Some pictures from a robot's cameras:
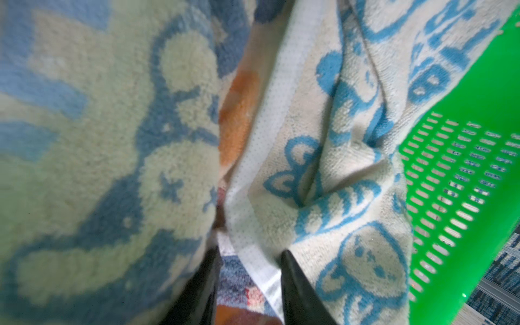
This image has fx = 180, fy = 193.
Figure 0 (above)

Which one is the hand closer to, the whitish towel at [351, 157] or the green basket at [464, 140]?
whitish towel
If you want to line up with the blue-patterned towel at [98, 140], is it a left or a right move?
left
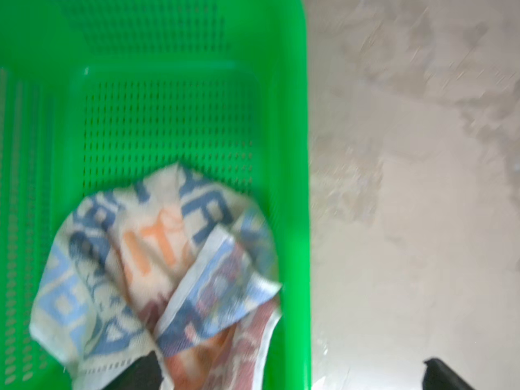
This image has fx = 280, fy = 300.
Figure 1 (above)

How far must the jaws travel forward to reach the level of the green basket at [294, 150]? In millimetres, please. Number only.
122
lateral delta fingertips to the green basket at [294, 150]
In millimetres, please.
right: 4
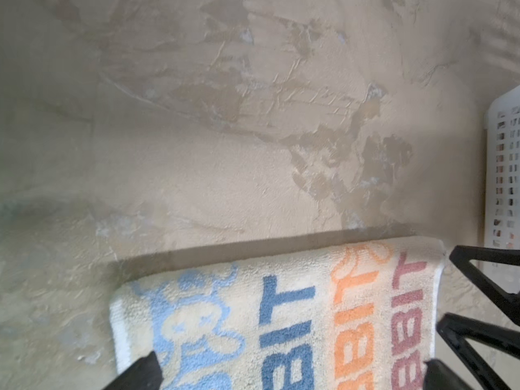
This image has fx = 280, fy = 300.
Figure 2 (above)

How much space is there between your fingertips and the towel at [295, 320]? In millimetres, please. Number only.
109
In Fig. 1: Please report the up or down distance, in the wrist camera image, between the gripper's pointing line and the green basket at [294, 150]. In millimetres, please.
up: 43
